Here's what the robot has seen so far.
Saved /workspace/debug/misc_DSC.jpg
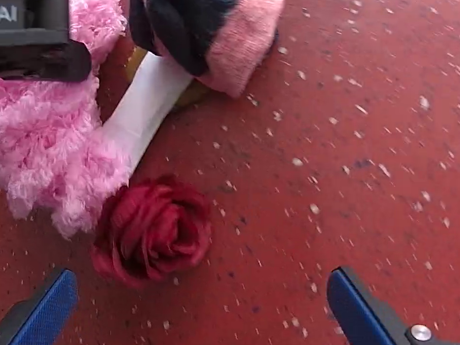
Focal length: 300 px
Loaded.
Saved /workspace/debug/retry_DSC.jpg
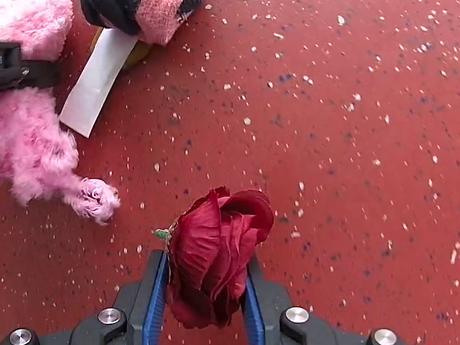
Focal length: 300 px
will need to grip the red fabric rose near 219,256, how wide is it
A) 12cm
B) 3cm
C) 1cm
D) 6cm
B

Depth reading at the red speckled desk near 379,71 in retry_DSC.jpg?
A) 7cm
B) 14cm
B

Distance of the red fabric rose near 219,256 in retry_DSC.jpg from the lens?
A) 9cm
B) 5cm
A

